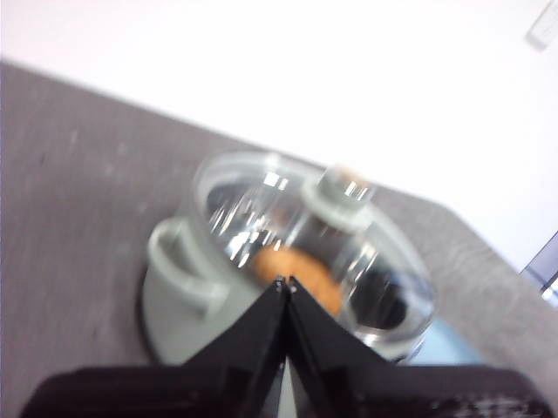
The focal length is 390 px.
Input: Distance from the jaw tips to the steamer at (187,300) along the approach axis (mm)? Digits only.
Output: 128
Input: Move the end effector until it points at the steamer at (187,300) — how far in each direction, sideways and vertical (mm)? Digits only. Count right and up as positive.
Output: -70, -89
